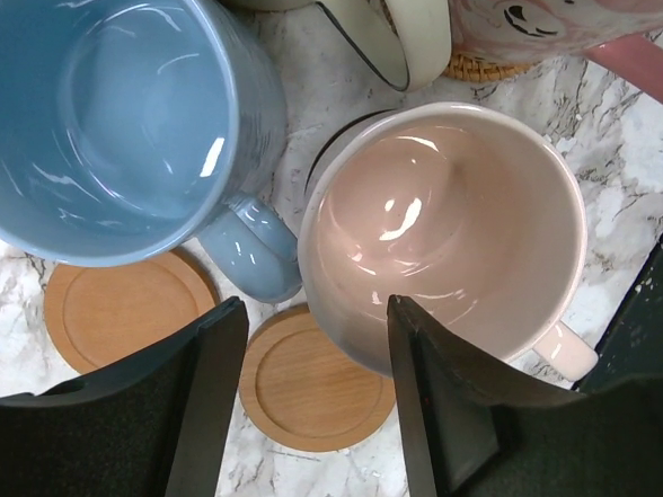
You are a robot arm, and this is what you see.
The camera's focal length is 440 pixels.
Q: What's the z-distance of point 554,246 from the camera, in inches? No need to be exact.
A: 6 in
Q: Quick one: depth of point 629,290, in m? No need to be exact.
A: 0.24 m
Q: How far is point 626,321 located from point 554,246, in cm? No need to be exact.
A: 15 cm
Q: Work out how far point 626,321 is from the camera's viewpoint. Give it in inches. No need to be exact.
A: 10 in
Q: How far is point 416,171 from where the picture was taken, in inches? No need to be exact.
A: 8 in
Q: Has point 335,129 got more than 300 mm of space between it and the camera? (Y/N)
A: N
